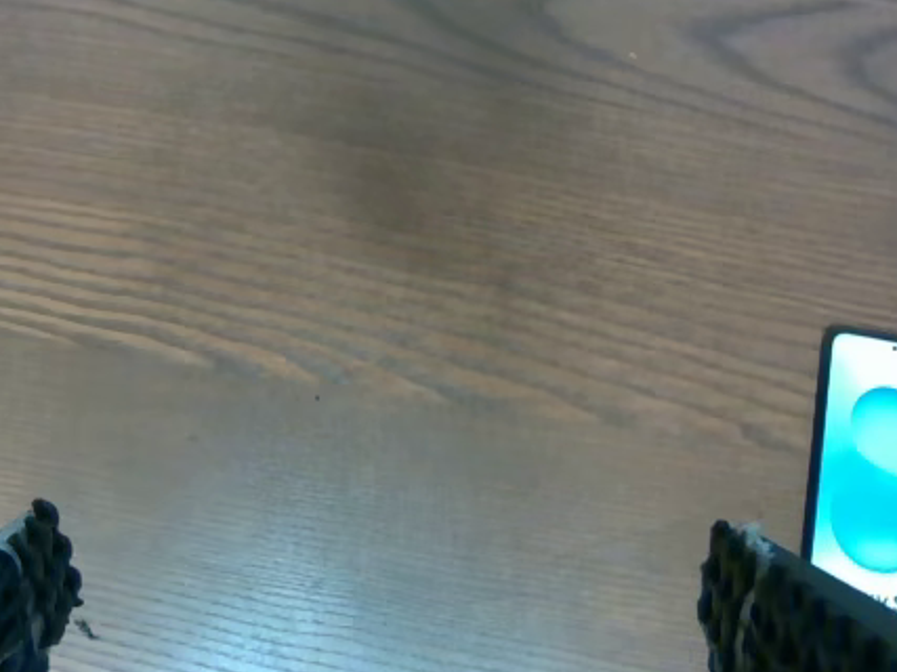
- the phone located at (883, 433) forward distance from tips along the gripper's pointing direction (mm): 244
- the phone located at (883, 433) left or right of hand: right
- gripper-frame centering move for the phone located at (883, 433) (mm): right 276; down 149
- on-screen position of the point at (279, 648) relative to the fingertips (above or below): below
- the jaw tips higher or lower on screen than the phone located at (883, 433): lower
